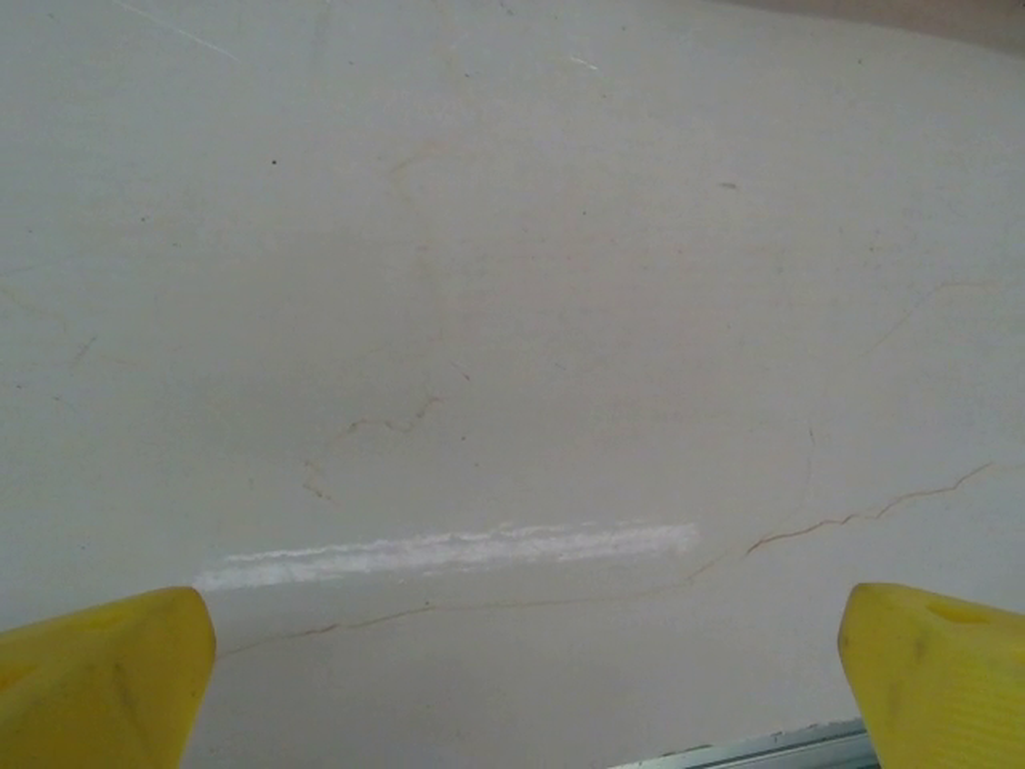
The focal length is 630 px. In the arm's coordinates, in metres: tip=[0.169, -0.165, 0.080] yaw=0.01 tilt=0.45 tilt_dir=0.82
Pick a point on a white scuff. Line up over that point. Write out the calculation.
White scuff: at (449, 550)
Where the gripper would land: (437, 493)
Offset right in the picture ~ 0.002 m
Offset up in the picture ~ -0.015 m
Picture right, in the arm's axes = (cos(yaw), sin(yaw)) = (cos(0.01), sin(0.01)) = (1.000, 0.010)
Picture up, in the arm's axes = (-sin(yaw), cos(yaw)) = (-0.010, 1.000)
Move = offset right * picture right + offset up * picture up = 0.002 * (1.000, 0.010) + (-0.015) * (-0.010, 1.000) = (0.002, -0.015) m
Target = tip + move = (0.169, -0.165) + (0.002, -0.015) = (0.171, -0.180) m
Distance to move = sqrt(0.002**2 + (-0.015)**2) = 0.015 m
Lined up to begin with (within 0.02 m)? 0.015 < 0.02, so yes
